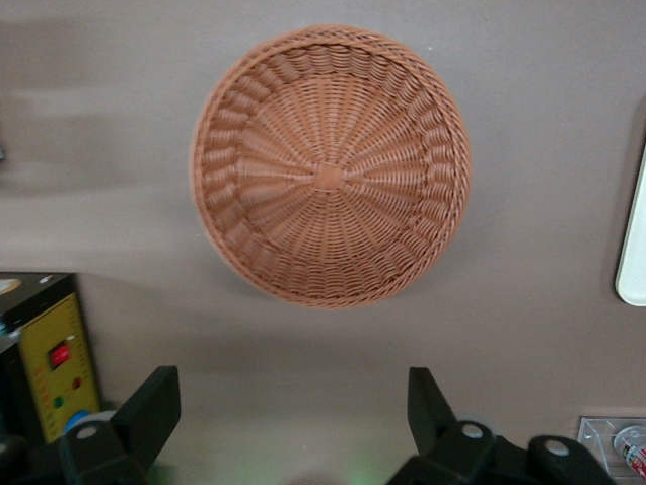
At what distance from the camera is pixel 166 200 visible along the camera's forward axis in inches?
19.02

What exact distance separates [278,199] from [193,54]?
0.182 meters

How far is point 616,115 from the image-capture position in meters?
0.432

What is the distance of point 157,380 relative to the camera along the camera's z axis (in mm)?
133

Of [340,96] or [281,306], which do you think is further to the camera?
[281,306]

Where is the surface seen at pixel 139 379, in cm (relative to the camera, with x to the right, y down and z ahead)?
(-26.4, 19.8, 56.3)

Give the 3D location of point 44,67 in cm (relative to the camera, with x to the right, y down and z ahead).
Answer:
(-31.2, -19.6, 44.3)

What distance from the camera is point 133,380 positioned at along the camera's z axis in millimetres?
564

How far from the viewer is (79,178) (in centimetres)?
47.9

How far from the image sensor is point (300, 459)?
0.594 meters

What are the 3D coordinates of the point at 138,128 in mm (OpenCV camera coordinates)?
(-214, -133, 459)

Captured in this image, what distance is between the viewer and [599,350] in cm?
51.9

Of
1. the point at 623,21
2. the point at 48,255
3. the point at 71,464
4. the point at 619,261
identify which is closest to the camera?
the point at 71,464

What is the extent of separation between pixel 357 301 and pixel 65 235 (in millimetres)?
379

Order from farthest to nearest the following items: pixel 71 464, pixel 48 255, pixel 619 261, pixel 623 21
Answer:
pixel 48 255, pixel 619 261, pixel 623 21, pixel 71 464

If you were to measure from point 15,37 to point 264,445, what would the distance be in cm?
60.6

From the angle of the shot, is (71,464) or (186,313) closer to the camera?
(71,464)

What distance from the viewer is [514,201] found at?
465 millimetres

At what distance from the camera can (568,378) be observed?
53.3cm

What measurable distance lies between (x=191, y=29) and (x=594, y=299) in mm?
581

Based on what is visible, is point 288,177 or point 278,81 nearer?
point 278,81

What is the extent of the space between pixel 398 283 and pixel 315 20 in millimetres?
296

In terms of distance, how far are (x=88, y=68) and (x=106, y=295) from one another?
0.280 meters
